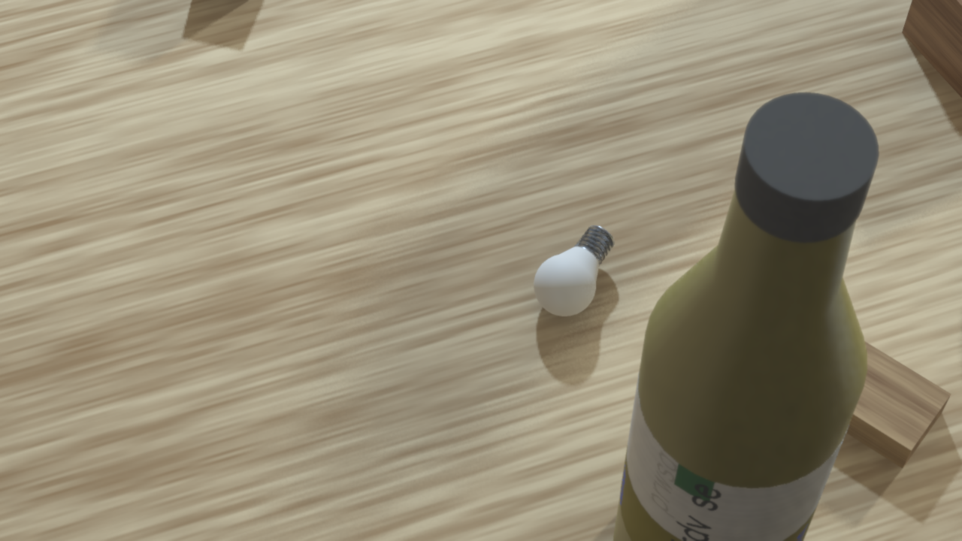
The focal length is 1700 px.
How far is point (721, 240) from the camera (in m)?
0.413
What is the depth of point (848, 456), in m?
0.593
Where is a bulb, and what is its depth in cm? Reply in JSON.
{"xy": [573, 273], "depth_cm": 60.8}
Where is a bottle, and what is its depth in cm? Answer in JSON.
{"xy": [756, 343], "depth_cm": 42.0}
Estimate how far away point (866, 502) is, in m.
0.584
